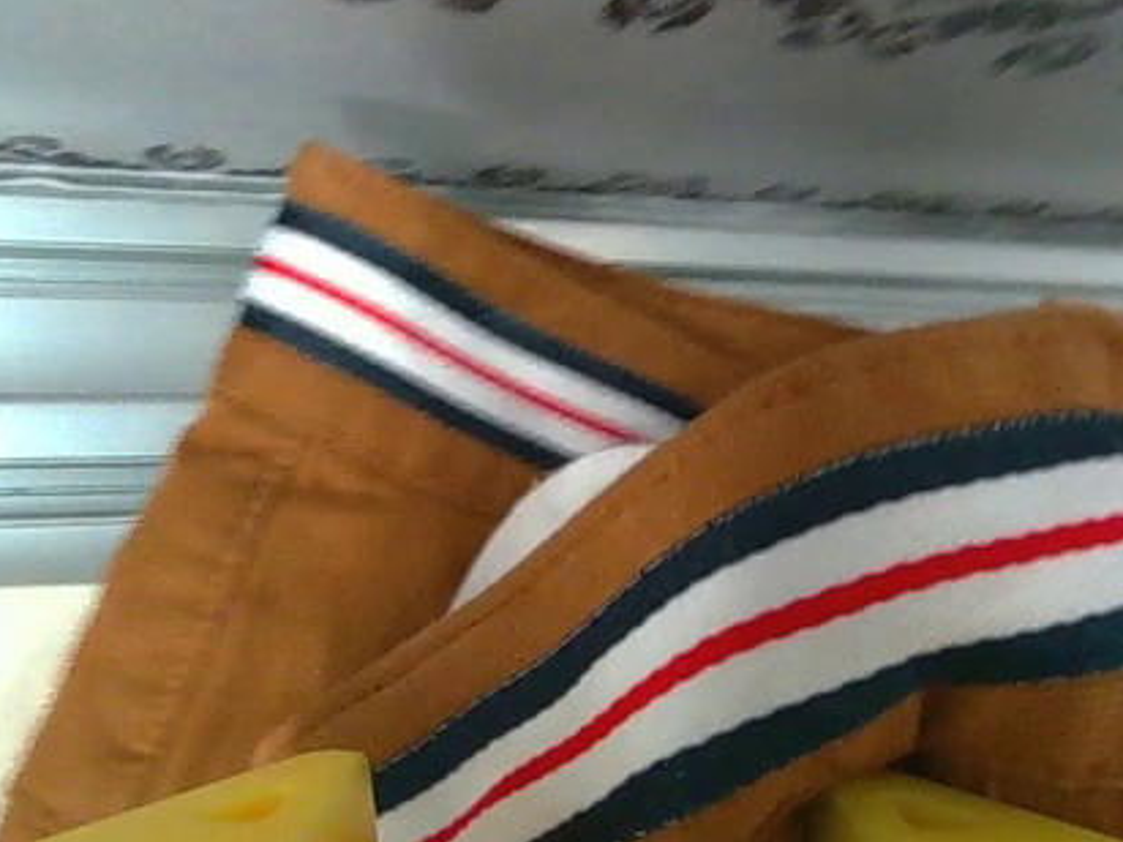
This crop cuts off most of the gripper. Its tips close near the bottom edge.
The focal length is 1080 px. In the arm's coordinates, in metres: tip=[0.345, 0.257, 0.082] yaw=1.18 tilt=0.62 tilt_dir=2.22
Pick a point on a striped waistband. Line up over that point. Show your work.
Striped waistband: pixel (821, 600)
Where the gripper would land: (593, 809)
Offset right in the image ≈ 0.015 m
Offset up in the image ≈ 0.019 m
Image right, in the arm's axes = (cos(yaw), sin(yaw)) = (cos(1.18), sin(1.18)) = (0.381, 0.925)
Image up, in the arm's axes = (-sin(yaw), cos(yaw)) = (-0.925, 0.381)
Move = offset right × image right + offset up × image up = 0.015 × (0.381, 0.925) + 0.019 × (-0.925, 0.381) = (-0.012, 0.021) m
Target = tip + move = (0.345, 0.257) + (-0.012, 0.021) = (0.333, 0.278) m
Distance to move = √((-0.012)² + 0.021²) = 0.024 m
Lined up already (within 0.02 m)? 0.024 ≥ 0.02, so no
